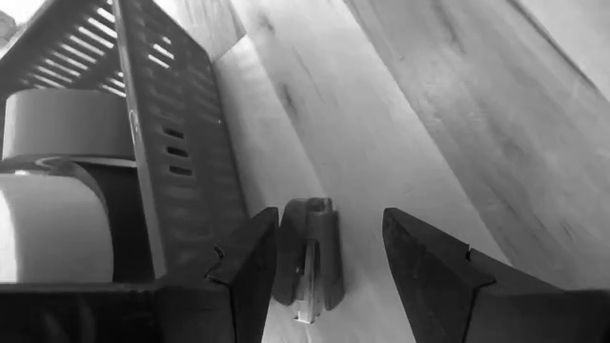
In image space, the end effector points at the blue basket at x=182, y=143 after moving up.
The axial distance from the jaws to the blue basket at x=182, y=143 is 1.0cm.
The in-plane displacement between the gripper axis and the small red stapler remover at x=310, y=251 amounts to 0.9cm to the left and 0.9cm down.
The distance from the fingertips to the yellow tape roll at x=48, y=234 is 8.6cm.
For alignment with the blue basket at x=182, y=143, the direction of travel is left.
